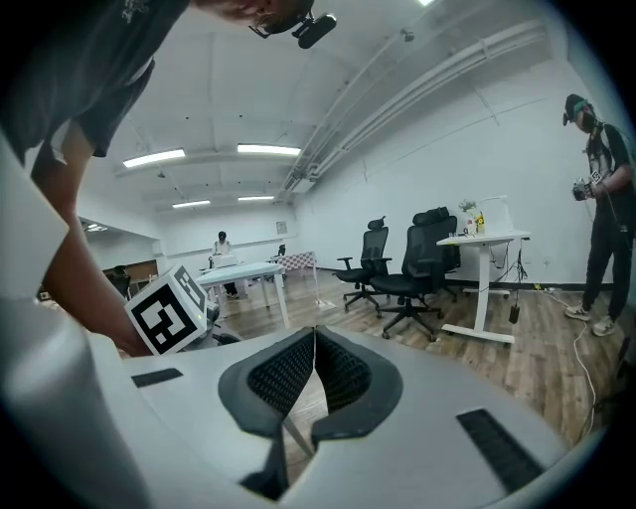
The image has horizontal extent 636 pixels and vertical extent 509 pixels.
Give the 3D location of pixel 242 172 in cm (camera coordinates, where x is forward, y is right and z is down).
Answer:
(381.4, -214.5, -232.4)

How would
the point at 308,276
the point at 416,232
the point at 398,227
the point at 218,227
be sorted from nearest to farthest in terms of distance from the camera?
the point at 416,232 < the point at 398,227 < the point at 308,276 < the point at 218,227

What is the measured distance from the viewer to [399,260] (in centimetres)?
248.0

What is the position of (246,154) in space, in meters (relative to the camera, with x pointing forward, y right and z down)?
(3.070, -1.689, -2.368)

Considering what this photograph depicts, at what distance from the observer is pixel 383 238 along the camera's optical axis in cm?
180.4

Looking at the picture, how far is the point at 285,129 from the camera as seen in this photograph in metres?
2.72

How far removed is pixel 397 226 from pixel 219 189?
16.910 feet

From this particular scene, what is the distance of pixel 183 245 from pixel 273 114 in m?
5.23

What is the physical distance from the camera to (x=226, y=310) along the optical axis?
232.5 centimetres

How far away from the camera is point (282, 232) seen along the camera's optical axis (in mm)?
5909

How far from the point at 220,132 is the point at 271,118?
1.13 metres

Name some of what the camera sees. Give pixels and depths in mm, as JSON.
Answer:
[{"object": "ceiling lights", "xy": [268, 149], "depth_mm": 2379}]

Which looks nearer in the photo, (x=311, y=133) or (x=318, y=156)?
(x=311, y=133)

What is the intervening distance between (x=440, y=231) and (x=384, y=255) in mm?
1615

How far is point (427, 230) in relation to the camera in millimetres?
1307

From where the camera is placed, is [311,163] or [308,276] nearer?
[311,163]

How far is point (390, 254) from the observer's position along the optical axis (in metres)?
2.64

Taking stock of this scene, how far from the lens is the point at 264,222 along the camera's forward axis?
222.49 inches
